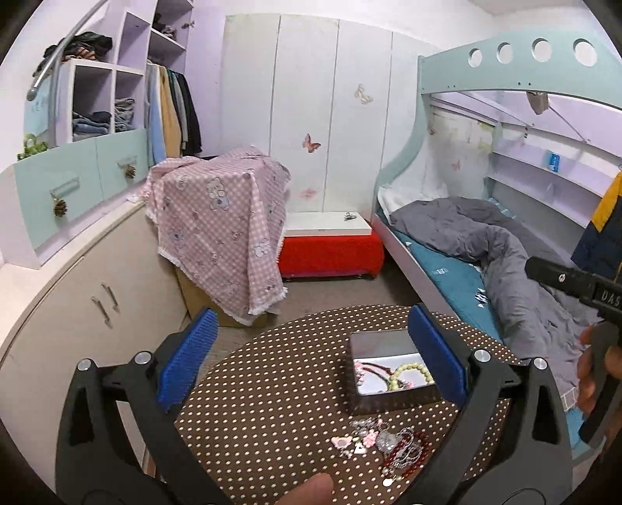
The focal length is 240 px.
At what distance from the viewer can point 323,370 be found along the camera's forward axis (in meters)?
0.304

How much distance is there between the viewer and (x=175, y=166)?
0.924 m

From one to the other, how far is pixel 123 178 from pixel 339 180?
1341mm

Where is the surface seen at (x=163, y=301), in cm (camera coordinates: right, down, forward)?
(-67.0, 27.2, 90.4)

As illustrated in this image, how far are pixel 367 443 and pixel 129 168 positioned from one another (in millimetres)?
1104

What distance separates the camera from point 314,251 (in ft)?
4.838

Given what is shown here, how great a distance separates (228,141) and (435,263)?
143.9 cm

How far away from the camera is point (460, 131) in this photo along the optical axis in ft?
4.990

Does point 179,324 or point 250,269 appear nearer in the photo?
point 250,269

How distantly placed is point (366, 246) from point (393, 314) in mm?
1120

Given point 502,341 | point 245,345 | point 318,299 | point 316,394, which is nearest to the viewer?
point 316,394

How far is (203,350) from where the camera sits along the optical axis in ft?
0.292

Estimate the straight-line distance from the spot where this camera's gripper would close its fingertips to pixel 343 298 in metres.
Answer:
1.400

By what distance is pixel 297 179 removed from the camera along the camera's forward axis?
5.300ft

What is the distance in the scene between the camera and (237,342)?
3.626 ft

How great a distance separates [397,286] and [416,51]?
69.08 inches

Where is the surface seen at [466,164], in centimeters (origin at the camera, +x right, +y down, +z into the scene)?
(129.8, -63.9, 165.5)

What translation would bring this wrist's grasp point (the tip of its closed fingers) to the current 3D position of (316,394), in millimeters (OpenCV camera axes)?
(6, 167, 138)

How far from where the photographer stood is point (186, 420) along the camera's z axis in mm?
205

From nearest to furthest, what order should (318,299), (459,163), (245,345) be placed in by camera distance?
(245,345) < (318,299) < (459,163)

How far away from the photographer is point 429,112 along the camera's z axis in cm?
144.7

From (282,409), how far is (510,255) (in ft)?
3.426

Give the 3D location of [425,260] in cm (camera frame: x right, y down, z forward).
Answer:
(56.7, 9.9, 111.1)

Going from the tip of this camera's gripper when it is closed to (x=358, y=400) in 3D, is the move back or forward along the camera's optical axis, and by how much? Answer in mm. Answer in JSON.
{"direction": "forward", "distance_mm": 85}

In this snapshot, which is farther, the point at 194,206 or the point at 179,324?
the point at 179,324

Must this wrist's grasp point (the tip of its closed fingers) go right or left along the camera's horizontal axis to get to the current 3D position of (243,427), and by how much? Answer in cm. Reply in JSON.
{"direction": "left", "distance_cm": 8.3}

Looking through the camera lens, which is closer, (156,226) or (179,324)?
(156,226)
